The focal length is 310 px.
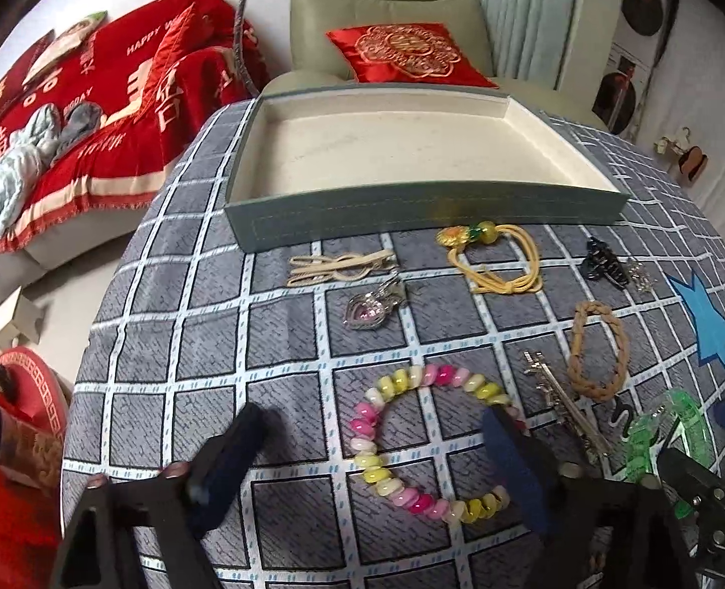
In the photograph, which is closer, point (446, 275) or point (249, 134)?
point (446, 275)

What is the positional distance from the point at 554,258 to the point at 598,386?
86 millimetres

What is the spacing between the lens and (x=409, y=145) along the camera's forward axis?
24.0 cm

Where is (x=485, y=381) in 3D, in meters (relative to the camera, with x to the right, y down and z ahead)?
(0.052, 0.036, 0.120)

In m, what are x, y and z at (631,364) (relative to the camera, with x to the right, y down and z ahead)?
(0.151, 0.035, 0.122)

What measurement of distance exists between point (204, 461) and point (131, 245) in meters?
0.179

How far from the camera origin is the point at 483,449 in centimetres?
10.4

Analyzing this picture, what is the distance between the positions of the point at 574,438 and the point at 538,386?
30 mm

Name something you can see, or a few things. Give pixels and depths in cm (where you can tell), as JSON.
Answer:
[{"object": "empty tray", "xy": [419, 212], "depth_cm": 16.7}, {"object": "beaded bracelet", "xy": [427, 451]}]

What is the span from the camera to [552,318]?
14.0 cm

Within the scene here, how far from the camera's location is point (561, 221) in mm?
188

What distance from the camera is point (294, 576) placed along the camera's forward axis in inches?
2.97

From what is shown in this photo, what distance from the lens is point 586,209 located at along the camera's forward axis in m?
0.179

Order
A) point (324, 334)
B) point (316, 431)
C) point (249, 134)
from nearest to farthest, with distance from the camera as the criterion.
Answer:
point (316, 431) → point (324, 334) → point (249, 134)

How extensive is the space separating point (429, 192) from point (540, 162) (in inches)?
7.00

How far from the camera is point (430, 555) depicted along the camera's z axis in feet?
0.261

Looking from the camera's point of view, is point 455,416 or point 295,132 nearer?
point 455,416

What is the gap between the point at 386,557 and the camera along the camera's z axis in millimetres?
80
